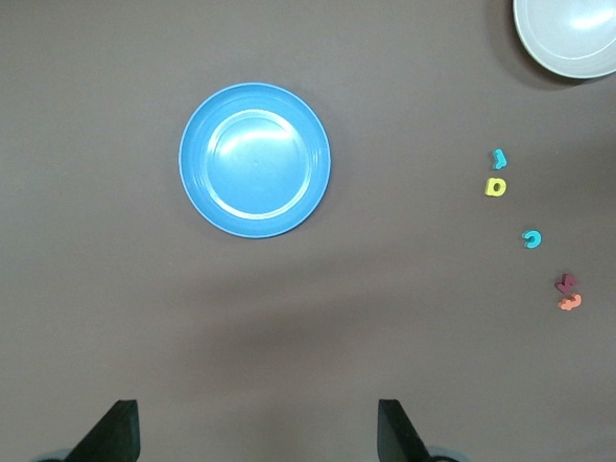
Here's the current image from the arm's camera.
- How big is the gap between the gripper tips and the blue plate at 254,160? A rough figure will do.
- 43 cm
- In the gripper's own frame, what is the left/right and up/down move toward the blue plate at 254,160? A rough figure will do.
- left by 3 cm and up by 16 cm
